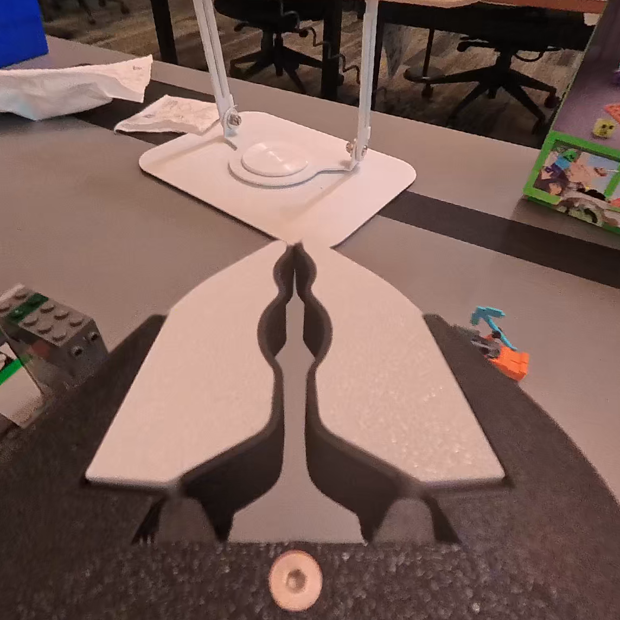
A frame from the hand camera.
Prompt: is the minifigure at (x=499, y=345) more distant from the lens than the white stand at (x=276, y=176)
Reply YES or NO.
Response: NO

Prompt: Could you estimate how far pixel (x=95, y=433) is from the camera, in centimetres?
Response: 7.1

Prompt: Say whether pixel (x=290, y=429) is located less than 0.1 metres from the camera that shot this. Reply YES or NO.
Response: NO

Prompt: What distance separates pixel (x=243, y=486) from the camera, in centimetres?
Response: 7.3

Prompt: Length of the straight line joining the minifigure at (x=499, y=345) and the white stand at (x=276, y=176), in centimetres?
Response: 22.9

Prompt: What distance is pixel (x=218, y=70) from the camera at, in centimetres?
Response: 38.2

